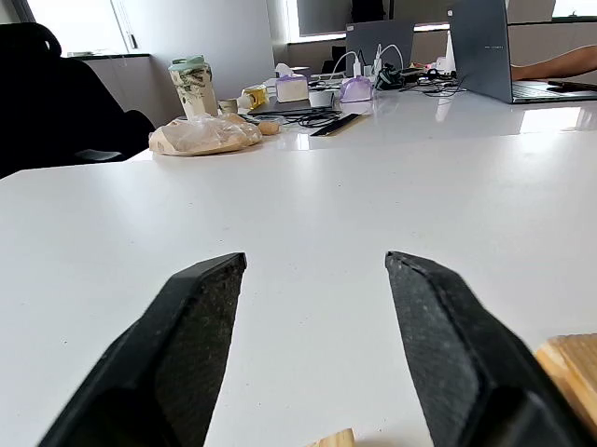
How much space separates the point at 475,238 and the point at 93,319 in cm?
32.4

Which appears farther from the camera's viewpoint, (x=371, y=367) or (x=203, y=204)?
(x=203, y=204)

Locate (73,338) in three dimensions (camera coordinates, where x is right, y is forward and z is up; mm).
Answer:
(-164, 198, -68)

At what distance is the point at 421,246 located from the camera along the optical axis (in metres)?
0.26

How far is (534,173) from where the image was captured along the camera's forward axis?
34.9 centimetres

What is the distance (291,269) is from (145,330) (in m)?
0.19

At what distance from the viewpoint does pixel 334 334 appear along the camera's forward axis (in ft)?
0.61

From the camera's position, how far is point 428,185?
0.36m

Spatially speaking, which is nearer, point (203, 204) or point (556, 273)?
point (556, 273)

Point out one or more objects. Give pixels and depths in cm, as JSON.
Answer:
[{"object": "cup", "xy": [194, 85], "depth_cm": 62.6}]

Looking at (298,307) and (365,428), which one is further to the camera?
(298,307)

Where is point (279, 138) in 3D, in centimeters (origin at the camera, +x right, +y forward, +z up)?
(-6.1, 63.5, 23.2)

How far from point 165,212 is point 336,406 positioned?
318 millimetres

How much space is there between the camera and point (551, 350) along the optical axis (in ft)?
0.42

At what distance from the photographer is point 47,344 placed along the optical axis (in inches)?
7.65

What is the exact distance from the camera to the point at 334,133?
63.1 centimetres

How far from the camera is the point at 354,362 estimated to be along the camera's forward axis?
0.549 ft
